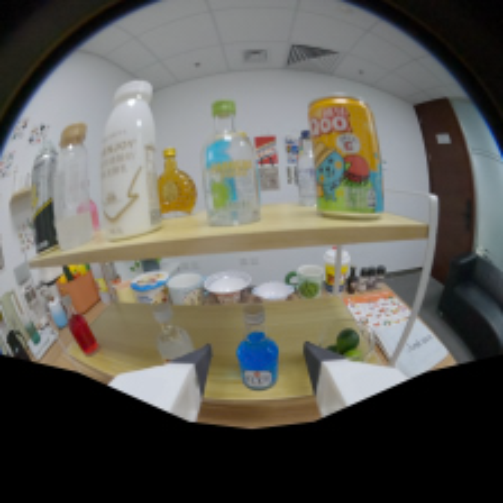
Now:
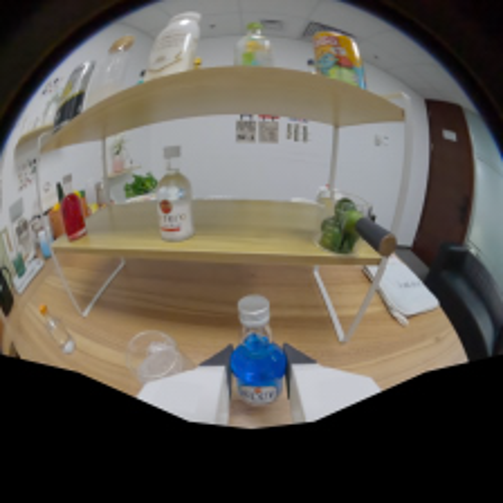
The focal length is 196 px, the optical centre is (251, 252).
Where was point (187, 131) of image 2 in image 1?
hidden
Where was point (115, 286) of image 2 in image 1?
hidden
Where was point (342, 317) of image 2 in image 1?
hidden
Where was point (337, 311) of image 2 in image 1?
hidden
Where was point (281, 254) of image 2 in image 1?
[283, 397]
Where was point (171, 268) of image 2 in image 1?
hidden
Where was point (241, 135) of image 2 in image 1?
hidden
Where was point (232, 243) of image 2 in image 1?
[238, 386]
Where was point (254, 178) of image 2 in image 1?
hidden
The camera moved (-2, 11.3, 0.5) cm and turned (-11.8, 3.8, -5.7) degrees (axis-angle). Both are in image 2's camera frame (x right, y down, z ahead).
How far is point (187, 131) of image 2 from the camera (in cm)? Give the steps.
Match in image 1: hidden, so can't triangulate
Estimated depth ≈ 162.7 cm
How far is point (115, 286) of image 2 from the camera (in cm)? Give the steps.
Match in image 1: hidden, so can't triangulate
Estimated depth ≈ 35.2 cm
